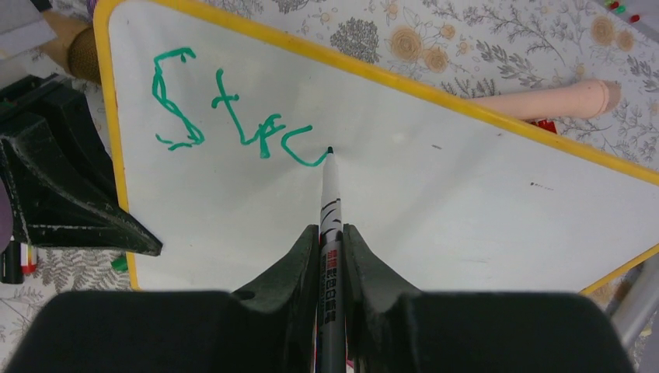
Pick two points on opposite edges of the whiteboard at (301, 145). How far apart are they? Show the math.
True span ≈ 26.4 cm
Edge pixels: (112, 145), (584, 146)
Span in the image = √((584 - 112)² + (146 - 145)²) = 472 px
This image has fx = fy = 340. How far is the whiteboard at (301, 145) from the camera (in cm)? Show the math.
Depth = focal length × true span / span in the image = 340 × 26.4 / 472 = 19.0 cm
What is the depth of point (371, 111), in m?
0.172
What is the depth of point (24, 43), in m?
0.157
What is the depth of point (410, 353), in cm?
3.4
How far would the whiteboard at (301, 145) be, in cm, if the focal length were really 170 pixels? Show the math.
Depth = focal length × true span / span in the image = 170 × 26.4 / 472 = 9.5 cm
